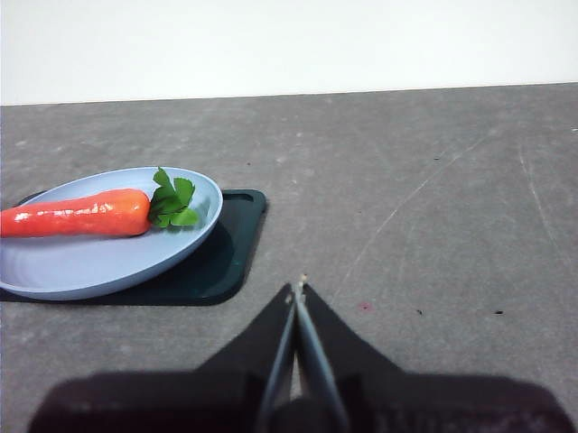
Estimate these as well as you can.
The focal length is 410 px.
Q: The plate located at x=98, y=262 from the spot at pixel x=223, y=153, distance?
A: ~9.5 in
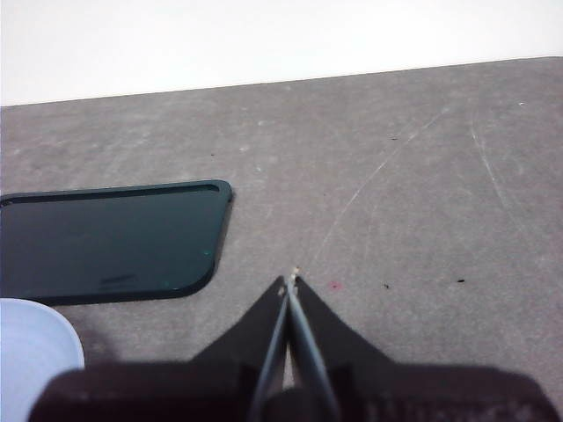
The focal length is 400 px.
Q: The spot at pixel x=31, y=239 from the dark tray located at x=106, y=240, distance?
A: ~2.9 in
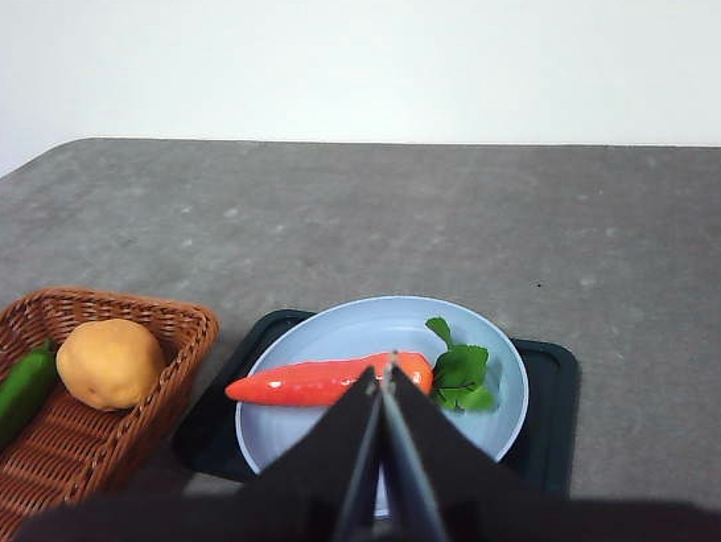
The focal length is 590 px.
Q: The blue plate located at x=501, y=410 from the carrot located at x=325, y=380, distance?
A: ~4.7 in
